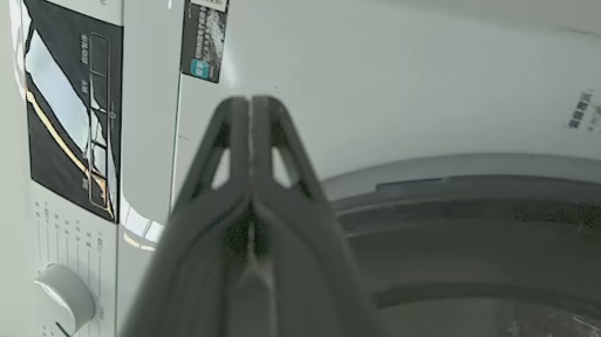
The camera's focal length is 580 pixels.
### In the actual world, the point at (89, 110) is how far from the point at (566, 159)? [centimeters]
29.2 cm

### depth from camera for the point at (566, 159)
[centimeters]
32.2 cm

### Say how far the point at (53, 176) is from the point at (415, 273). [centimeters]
26.9 cm

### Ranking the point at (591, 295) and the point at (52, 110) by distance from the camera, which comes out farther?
the point at (52, 110)

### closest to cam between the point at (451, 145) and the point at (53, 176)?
the point at (451, 145)

